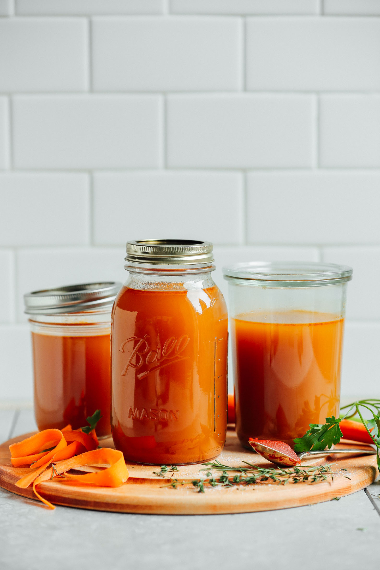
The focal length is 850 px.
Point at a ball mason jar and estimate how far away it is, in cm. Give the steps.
Location: (169, 355)
Edges: (169, 241), (169, 463)
Apparent size = 463 - 241 = 222 px
True size ≈ 17.7 cm
Depth = focal length · true size / apparent size = 850 · 17.7 / 222 = 67.8 cm
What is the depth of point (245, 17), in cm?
89.1
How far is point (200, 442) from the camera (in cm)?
68.7
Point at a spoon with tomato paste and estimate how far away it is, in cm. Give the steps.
Location: (290, 455)
Edges: (249, 444), (372, 454)
Apparent size = √((372 - 249)² + (454 - 444)²) = 123 px
True size ≈ 9.9 cm
Depth = focal length · true size / apparent size = 850 · 9.9 / 123 = 68.4 cm
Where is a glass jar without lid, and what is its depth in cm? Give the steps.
Location: (286, 345)
Edges: (279, 439), (291, 263)
Apparent size = √((291 - 279)² + (439 - 263)²) = 176 px
True size ≈ 14.9 cm
Depth = focal length · true size / apparent size = 850 · 14.9 / 176 = 72.0 cm
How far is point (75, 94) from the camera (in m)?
0.898
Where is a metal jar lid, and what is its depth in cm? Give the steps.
Location: (72, 298)
Edges: (25, 305), (117, 291)
Apparent size = √((117 - 25)² + (305 - 291)²) = 93 px
True size ≈ 8.2 cm
Depth = focal length · true size / apparent size = 850 · 8.2 / 93 = 74.9 cm
